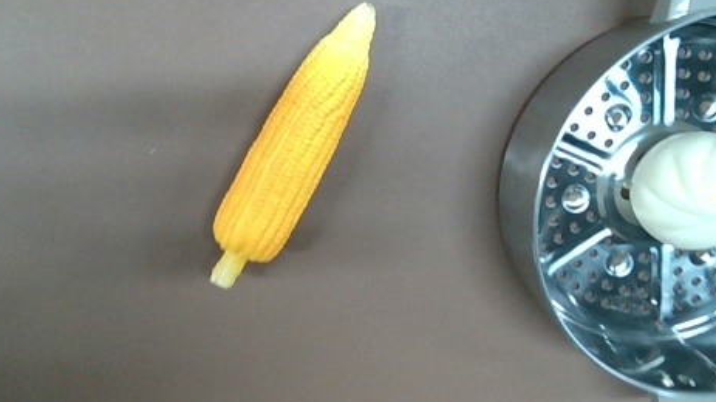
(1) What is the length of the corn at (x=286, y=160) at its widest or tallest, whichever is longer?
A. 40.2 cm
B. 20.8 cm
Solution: B
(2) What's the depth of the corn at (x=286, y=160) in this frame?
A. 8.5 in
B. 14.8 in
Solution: B
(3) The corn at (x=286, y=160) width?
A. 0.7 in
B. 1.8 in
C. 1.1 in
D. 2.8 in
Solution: B
